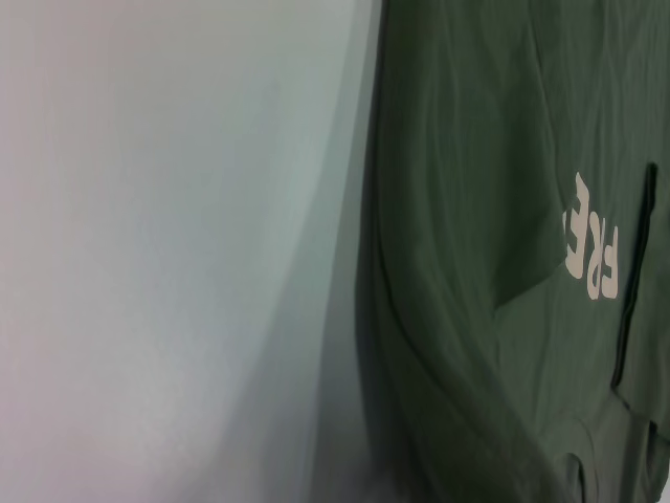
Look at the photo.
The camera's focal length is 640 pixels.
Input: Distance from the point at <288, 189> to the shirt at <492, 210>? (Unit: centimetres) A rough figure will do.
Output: 11cm
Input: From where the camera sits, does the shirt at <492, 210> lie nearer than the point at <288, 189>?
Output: no
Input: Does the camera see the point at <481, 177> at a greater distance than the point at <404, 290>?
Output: yes
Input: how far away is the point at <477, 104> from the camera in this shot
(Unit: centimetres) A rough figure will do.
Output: 22cm
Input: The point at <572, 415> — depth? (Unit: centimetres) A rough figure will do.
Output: 34cm
